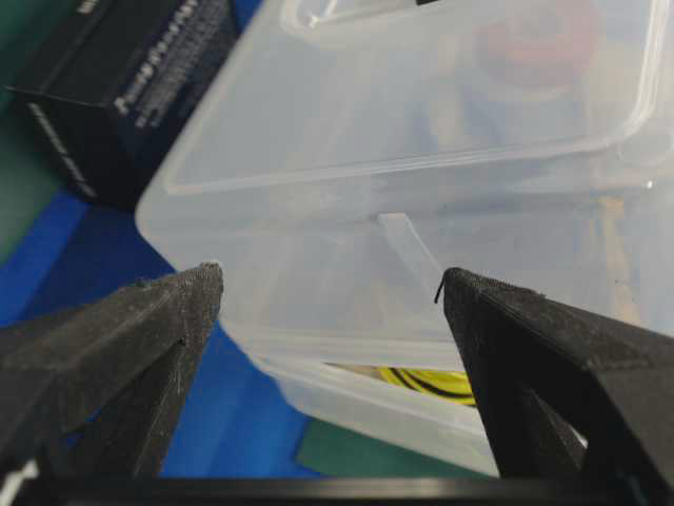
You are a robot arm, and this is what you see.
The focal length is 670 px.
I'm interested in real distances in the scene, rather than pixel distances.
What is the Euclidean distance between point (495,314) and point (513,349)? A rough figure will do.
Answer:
1 centimetre.
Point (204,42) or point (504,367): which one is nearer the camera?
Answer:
Point (504,367).
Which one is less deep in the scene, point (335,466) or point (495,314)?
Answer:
Point (495,314).
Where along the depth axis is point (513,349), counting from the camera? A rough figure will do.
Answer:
12 centimetres.
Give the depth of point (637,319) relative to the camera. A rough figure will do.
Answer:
32 centimetres.
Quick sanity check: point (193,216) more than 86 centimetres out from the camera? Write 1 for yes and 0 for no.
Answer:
0
